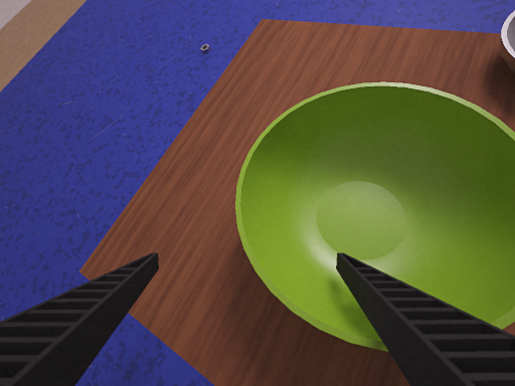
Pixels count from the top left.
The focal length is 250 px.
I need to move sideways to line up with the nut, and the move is 5 centimetres left.
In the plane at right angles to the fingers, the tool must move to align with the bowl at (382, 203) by 9 centimetres right and 3 centimetres up.
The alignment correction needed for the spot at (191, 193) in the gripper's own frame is 5 centimetres left and 2 centimetres up.
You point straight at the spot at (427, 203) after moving 11 centimetres right and 3 centimetres up.
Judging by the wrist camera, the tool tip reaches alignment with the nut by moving up.
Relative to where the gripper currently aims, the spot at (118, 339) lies 9 centimetres left and 7 centimetres down.
